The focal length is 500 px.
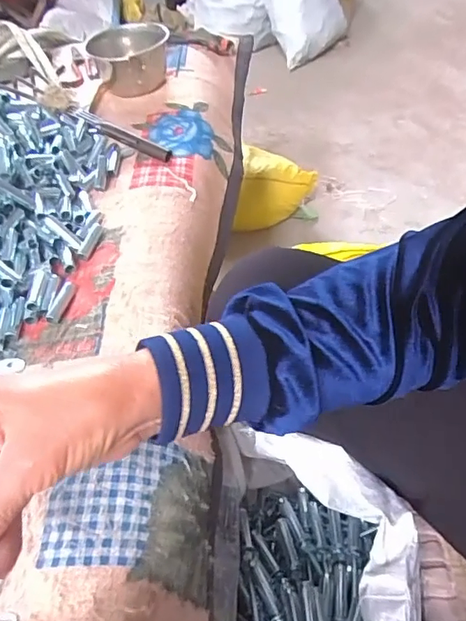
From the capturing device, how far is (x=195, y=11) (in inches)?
80.78

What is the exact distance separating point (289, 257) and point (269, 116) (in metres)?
1.505

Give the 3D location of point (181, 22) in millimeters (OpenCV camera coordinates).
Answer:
(-214, -1203, 2082)

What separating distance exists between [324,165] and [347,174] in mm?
89

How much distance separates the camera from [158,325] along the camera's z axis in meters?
0.418

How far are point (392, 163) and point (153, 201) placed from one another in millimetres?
1186

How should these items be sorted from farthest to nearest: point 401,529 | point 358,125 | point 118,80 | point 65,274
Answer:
point 358,125, point 118,80, point 65,274, point 401,529

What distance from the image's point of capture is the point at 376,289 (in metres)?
0.317

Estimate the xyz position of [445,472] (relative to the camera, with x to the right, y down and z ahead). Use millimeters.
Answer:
(175, 133, 410)

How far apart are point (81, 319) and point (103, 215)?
5.68 inches

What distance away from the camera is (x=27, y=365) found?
41.2 centimetres

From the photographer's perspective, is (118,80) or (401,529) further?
(118,80)

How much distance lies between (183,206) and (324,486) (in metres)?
0.315

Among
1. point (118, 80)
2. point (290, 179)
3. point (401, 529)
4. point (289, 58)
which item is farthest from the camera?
point (289, 58)

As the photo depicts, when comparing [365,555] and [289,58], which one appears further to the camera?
[289,58]

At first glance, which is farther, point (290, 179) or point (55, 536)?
point (290, 179)

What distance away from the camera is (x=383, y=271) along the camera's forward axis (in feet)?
1.066

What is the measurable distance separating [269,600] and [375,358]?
0.262 metres

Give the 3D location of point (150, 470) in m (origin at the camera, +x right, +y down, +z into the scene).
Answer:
(-0.055, 0.107, 0.333)

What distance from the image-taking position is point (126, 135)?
607mm

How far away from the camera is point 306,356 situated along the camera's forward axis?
0.281 meters

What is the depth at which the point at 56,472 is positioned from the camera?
23.1cm

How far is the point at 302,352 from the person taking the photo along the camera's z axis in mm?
281
